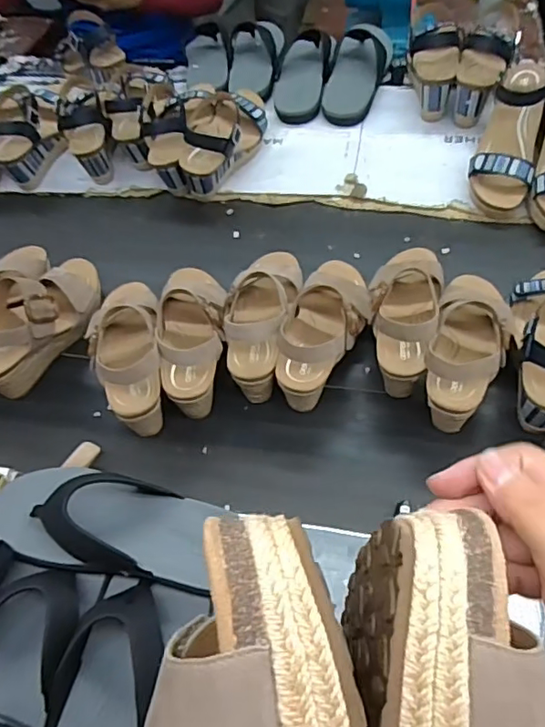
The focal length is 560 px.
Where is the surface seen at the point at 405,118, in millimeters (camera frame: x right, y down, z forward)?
(235, -434, 985)

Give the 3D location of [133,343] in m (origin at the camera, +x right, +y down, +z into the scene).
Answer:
(-0.182, -0.027, 0.728)

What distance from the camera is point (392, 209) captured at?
0.894 metres

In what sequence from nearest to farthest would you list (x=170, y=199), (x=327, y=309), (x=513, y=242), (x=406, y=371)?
(x=406, y=371) < (x=327, y=309) < (x=513, y=242) < (x=170, y=199)

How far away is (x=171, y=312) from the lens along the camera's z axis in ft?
2.467

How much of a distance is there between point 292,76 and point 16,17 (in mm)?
941

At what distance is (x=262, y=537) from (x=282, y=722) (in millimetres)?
51

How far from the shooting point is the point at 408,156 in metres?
0.952

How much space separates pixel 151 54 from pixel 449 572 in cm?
139.3

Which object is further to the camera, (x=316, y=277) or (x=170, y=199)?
(x=170, y=199)

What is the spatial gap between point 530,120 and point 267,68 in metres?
0.495

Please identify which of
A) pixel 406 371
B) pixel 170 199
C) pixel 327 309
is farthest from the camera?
pixel 170 199

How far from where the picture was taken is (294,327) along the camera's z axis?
67.2 cm

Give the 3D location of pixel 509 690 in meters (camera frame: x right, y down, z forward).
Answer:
(0.070, 0.096, 0.163)

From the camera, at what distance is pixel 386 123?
3.222 ft

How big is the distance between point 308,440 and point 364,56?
2.494 feet

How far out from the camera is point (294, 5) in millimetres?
1792

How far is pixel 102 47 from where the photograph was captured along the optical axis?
3.545ft

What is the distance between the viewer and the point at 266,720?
0.511ft

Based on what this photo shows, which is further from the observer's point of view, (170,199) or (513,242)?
(170,199)

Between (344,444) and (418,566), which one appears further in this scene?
(344,444)

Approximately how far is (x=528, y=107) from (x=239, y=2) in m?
1.349

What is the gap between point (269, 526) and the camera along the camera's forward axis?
185 millimetres
